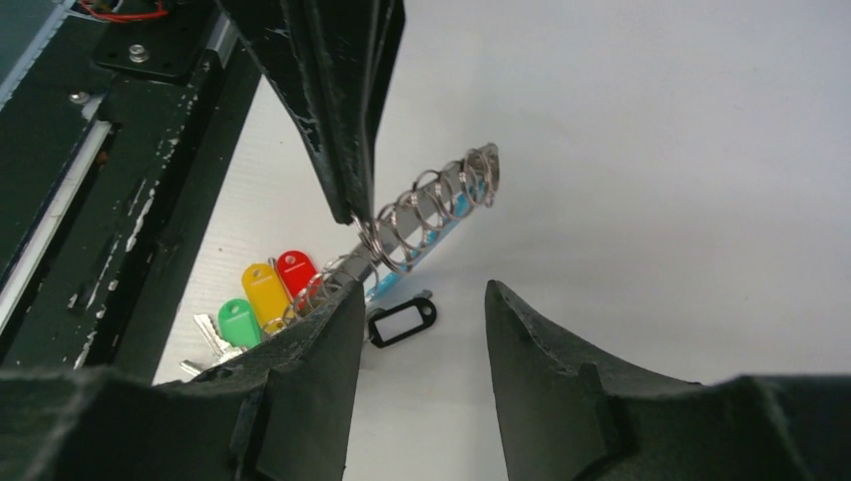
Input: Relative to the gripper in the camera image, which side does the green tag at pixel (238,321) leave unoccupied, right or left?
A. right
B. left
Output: A. right
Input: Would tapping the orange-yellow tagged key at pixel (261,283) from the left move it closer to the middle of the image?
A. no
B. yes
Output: B. yes
